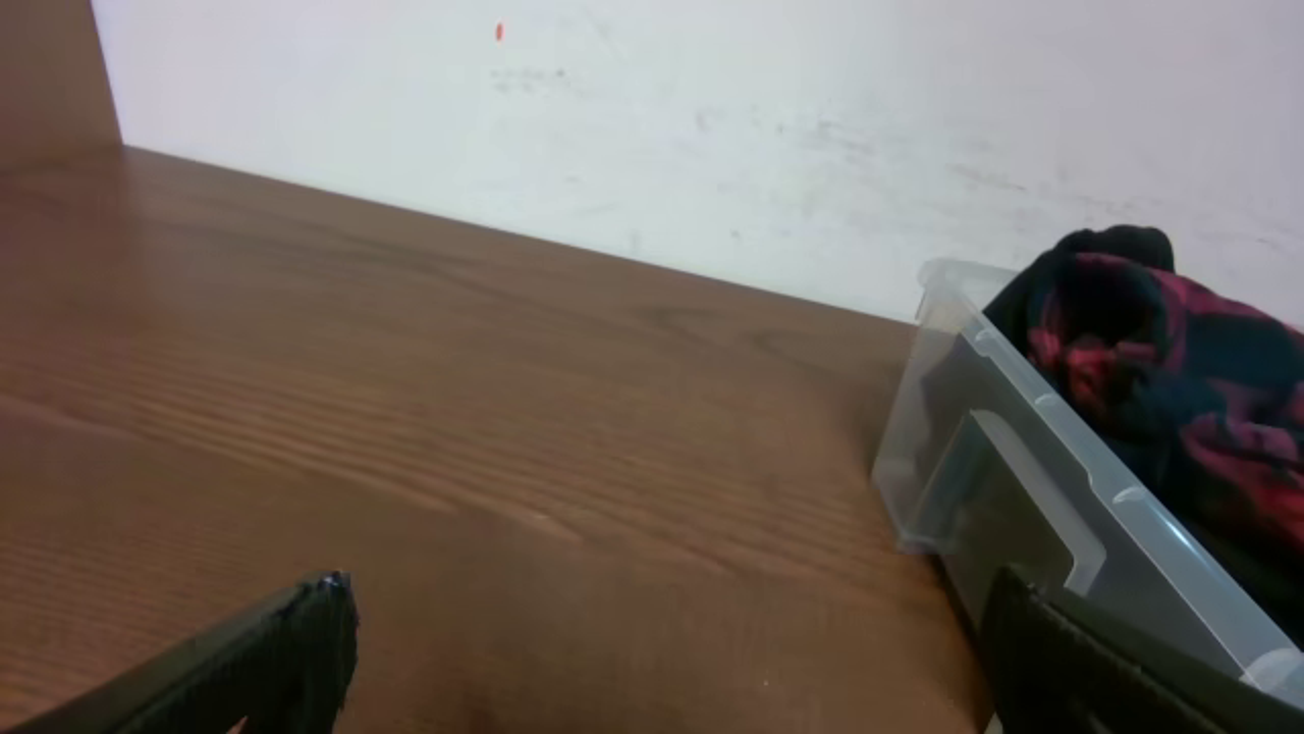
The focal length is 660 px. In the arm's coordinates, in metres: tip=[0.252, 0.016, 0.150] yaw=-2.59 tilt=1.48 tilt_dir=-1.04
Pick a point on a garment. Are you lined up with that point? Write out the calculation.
Garment: at (1170, 363)
Going straight down, the gripper lands: below the picture
Offset right in the picture ≈ 0.222 m
Offset up in the picture ≈ 0.171 m
Picture right, in the arm's axes = (cos(yaw), sin(yaw)) = (cos(-2.59), sin(-2.59)) = (-0.852, -0.524)
Picture up, in the arm's axes = (-sin(yaw), cos(yaw)) = (0.524, -0.852)
Move = offset right × picture right + offset up × picture up = 0.222 × (-0.852, -0.524) + 0.171 × (0.524, -0.852) = (-0.100, -0.262) m
Target = tip + move = (0.252, 0.016) + (-0.100, -0.262) = (0.152, -0.246) m
Length of the move = √((-0.100)² + (-0.262)²) = 0.280 m
Lined up (within 0.02 m)? 0.280 ≥ 0.02, so no
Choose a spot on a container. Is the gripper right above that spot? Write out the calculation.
Container: at (1007, 488)
Going straight down, the gripper lands: below the picture
Offset right in the picture ≈ 0.168 m
Offset up in the picture ≈ 0.148 m
Picture right, in the arm's axes = (cos(yaw), sin(yaw)) = (cos(-2.59), sin(-2.59)) = (-0.852, -0.524)
Picture up, in the arm's axes = (-sin(yaw), cos(yaw)) = (0.524, -0.852)
Move = offset right × picture right + offset up × picture up = 0.168 × (-0.852, -0.524) + 0.148 × (0.524, -0.852) = (-0.066, -0.214) m
Target = tip + move = (0.252, 0.016) + (-0.066, -0.214) = (0.186, -0.198) m
Length of the move = √((-0.066)² + (-0.214)²) = 0.224 m
Lined up (within 0.02 m)? 0.224 ≥ 0.02, so no
